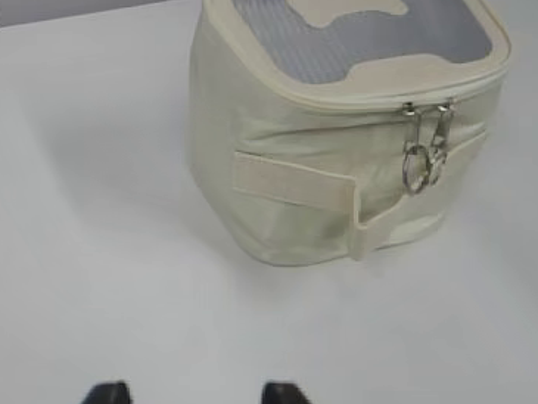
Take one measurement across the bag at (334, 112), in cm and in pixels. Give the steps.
Physical span ≈ 18.6 cm
Edge pixels: (190, 118), (494, 106)
Apparent span = √((494 − 190)² + (118 − 106)²) = 304 px
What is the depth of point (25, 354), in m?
0.428
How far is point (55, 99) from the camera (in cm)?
60.9
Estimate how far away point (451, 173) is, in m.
0.452
